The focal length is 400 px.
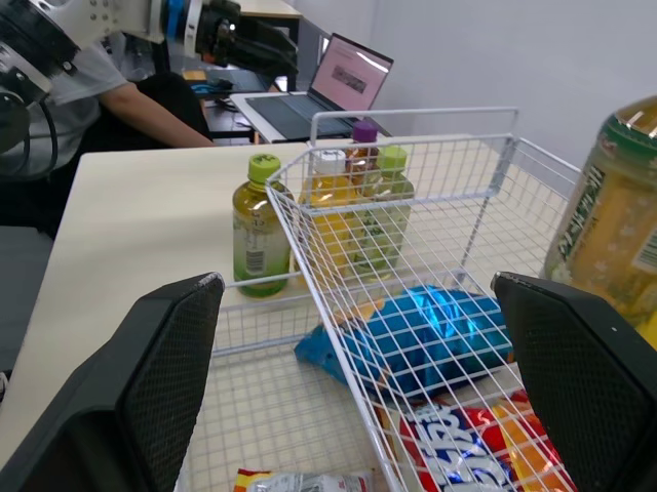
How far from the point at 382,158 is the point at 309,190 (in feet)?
0.39

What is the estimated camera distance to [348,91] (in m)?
1.12

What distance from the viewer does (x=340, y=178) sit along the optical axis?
38.3cm

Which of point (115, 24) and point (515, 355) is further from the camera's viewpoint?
point (115, 24)

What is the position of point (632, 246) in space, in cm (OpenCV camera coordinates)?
(13.8, 0.0, 18.2)

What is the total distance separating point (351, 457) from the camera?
295 mm

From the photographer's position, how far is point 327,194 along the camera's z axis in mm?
380

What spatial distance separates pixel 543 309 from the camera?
0.265 ft

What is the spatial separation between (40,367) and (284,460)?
0.23 m

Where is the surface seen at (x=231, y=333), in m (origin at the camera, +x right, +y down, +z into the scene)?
(-0.094, 0.083, 0.382)

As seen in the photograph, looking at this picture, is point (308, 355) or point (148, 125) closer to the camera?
point (308, 355)

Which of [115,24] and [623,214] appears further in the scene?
[115,24]

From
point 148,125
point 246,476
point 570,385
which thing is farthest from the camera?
point 148,125

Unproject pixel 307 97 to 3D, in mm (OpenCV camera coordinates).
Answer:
(-71, -458, 1233)

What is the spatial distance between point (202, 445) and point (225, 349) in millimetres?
88

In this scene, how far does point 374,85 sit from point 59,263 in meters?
0.86

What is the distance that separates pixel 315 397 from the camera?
0.33 m

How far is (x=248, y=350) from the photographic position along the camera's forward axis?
0.37 m

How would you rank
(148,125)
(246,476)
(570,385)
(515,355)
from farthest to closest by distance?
(148,125), (246,476), (515,355), (570,385)

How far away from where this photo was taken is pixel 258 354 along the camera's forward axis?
1.206ft

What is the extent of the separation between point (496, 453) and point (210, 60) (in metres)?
0.41

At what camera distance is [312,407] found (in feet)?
1.07

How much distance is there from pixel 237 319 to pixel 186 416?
1.080ft
